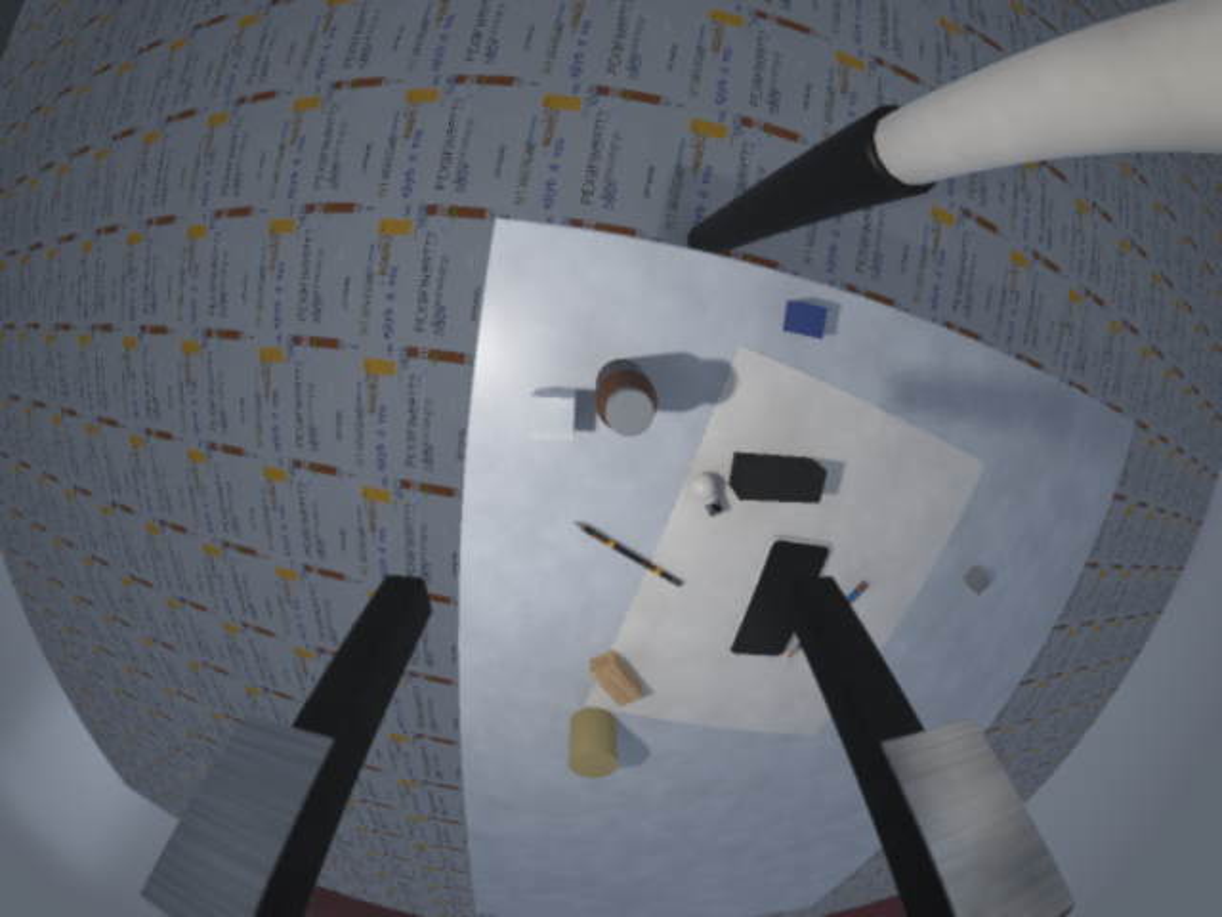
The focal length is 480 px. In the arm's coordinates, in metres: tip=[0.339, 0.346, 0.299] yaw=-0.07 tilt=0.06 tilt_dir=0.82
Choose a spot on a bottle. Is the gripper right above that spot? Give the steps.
Bottle: at (627, 402)
Where the gripper would land: (600, 413)
Gap right in the picture ≈ 0.017 m
Gap up in the picture ≈ 0.014 m
Picture right, in the arm's axes = (cos(yaw), sin(yaw)) = (cos(-0.07), sin(-0.07)) = (0.998, -0.070)
Picture up, in the arm's axes = (-sin(yaw), cos(yaw)) = (0.070, 0.998)
Move = gap right × picture right + gap up × picture up = 0.017 × (0.998, -0.070) + 0.014 × (0.070, 0.998) = (0.018, 0.013) m
Target = tip + move = (0.339, 0.346) + (0.018, 0.013) = (0.357, 0.359) m
Distance to move = √(0.018² + 0.013²) = 0.022 m
Lined up (within 0.02 m)? 0.022 ≥ 0.02, so no
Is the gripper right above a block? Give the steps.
Block: at (552, 415)
Where the gripper would land: (600, 413)
Gap right in the picture ≈ -0.036 m
Gap up in the picture ≈ -0.012 m
Picture right, in the arm's axes = (cos(yaw), sin(yaw)) = (cos(-0.07), sin(-0.07)) = (0.998, -0.070)
Picture up, in the arm's axes = (-sin(yaw), cos(yaw)) = (0.070, 0.998)
Move = gap right × picture right + gap up × picture up = -0.036 × (0.998, -0.070) + (-0.012) × (0.070, 0.998) = (-0.037, -0.009) m
Target = tip + move = (0.339, 0.346) + (-0.037, -0.009) = (0.302, 0.337) m
Distance to move = √((-0.037)² + (-0.009)²) = 0.038 m
Lined up (within 0.02 m)? 0.038 ≥ 0.02, so no
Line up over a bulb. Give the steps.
Bulb: at (707, 493)
Where the gripper would land: (600, 413)
Gap right in the picture ≈ 0.092 m
Gap up in the picture ≈ -0.084 m
Picture right, in the arm's axes = (cos(yaw), sin(yaw)) = (cos(-0.07), sin(-0.07)) = (0.998, -0.070)
Picture up, in the arm's axes = (-sin(yaw), cos(yaw)) = (0.070, 0.998)
Move = gap right × picture right + gap up × picture up = 0.092 × (0.998, -0.070) + (-0.084) × (0.070, 0.998) = (0.086, -0.090) m
Target = tip + move = (0.339, 0.346) + (0.086, -0.090) = (0.425, 0.256) m
Distance to move = √(0.086² + (-0.090)²) = 0.124 m
Lined up before the move (within 0.02 m)? 0.124 ≥ 0.02, so no
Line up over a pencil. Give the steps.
Pencil: at (629, 554)
Where the gripper would land: (600, 413)
Gap right in the picture ≈ 0.026 m
Gap up in the picture ≈ -0.152 m
Picture right, in the arm's axes = (cos(yaw), sin(yaw)) = (cos(-0.07), sin(-0.07)) = (0.998, -0.070)
Picture up, in the arm's axes = (-sin(yaw), cos(yaw)) = (0.070, 0.998)
Move = gap right × picture right + gap up × picture up = 0.026 × (0.998, -0.070) + (-0.152) × (0.070, 0.998) = (0.015, -0.154) m
Target = tip + move = (0.339, 0.346) + (0.015, -0.154) = (0.354, 0.192) m
Distance to move = √(0.015² + (-0.154)²) = 0.155 m
Lined up before the move (within 0.02 m)? 0.155 ≥ 0.02, so no
